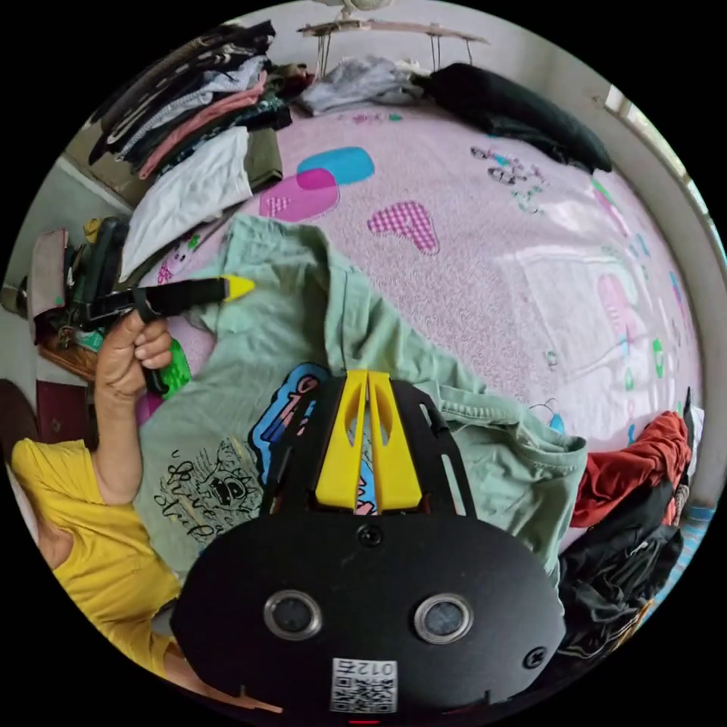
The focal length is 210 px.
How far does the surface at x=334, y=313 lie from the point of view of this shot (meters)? It's about 0.226 m away.
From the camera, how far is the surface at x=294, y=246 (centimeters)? Close to 29.2 cm.
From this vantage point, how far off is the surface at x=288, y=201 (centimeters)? Its depth is about 31.2 cm.
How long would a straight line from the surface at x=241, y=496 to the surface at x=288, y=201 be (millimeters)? Estimated: 515 mm.
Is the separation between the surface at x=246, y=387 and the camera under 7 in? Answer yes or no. No.
